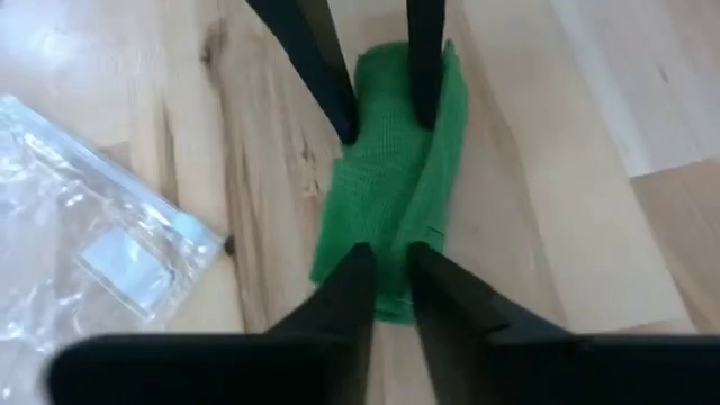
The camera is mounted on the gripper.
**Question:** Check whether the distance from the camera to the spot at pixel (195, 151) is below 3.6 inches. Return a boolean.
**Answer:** False

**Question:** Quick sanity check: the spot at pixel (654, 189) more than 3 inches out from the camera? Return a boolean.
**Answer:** True

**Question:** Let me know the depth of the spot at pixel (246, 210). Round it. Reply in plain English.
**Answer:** I'd say 7 inches.

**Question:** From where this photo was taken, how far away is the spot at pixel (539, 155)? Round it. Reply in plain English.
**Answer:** Looks like 6 inches.

